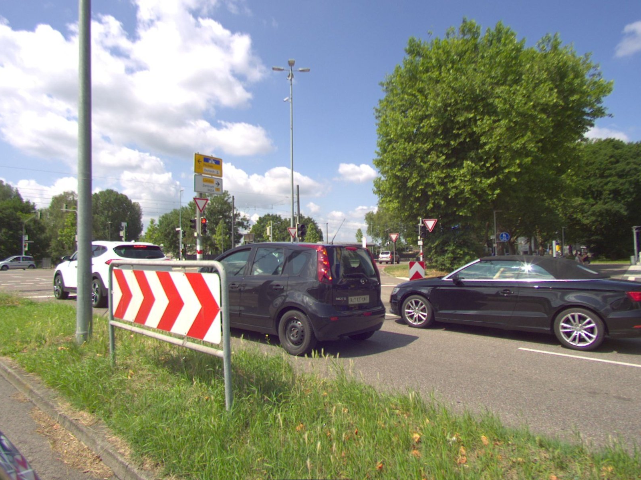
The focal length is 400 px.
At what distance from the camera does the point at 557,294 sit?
247 inches

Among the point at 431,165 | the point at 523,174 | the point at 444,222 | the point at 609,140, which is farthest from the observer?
the point at 609,140

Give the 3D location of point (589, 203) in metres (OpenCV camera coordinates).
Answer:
(38.51, -5.13, 58.24)

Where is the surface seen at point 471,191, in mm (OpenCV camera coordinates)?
(9407, -2976, 25168)

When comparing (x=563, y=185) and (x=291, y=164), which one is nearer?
(x=291, y=164)

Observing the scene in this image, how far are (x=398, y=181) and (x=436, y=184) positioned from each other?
252 centimetres

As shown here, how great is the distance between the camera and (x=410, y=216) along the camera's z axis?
2931 centimetres

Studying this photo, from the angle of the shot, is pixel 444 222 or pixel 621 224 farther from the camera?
pixel 621 224

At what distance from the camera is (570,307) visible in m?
6.14

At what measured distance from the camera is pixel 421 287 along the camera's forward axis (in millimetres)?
7607

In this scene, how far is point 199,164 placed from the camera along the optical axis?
19400mm

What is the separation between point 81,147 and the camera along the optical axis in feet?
17.7

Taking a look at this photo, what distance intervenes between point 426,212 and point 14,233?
75.0 m

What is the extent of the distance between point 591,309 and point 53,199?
91.7m

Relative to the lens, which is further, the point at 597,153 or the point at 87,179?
the point at 597,153

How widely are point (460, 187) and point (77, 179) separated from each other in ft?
76.7

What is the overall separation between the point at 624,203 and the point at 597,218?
3.57 m

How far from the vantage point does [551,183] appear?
33.3 metres

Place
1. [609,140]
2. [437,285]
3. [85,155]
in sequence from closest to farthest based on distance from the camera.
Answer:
[85,155] < [437,285] < [609,140]

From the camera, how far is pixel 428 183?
2638cm

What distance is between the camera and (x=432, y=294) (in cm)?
734

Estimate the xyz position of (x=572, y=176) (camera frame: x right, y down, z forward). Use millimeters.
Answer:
(21018, -5186, 33902)

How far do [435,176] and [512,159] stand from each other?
4.51m
